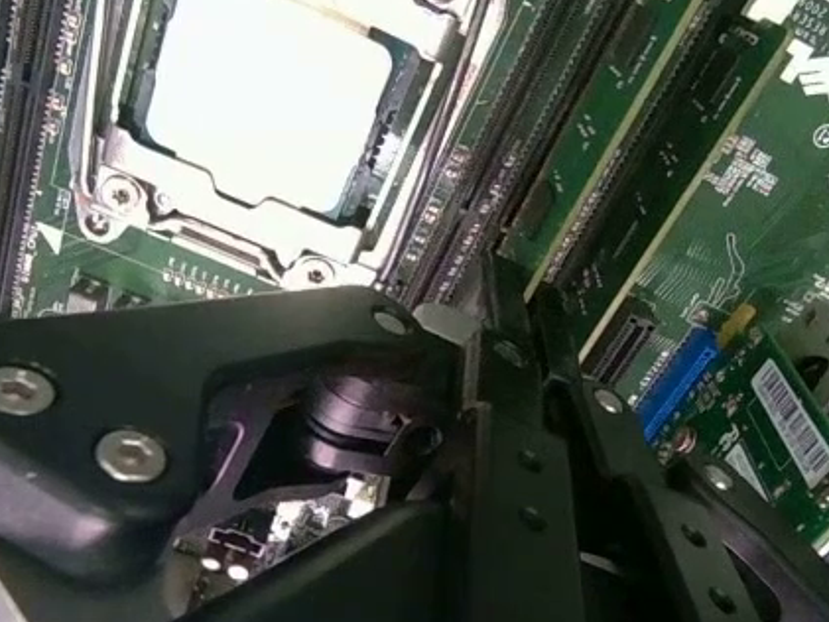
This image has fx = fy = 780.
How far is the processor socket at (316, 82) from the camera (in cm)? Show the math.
Actual span ≈ 7.8 cm
Edges: (90, 60), (470, 98)
Span in the image = √((470 - 90)² + (98 - 60)²) = 382 px
Depth = focal length × actual span / span in the image = 780 × 7.8 / 382 = 15.9 cm
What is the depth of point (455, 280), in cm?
18.4
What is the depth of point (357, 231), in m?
0.175
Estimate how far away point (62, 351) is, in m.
0.078
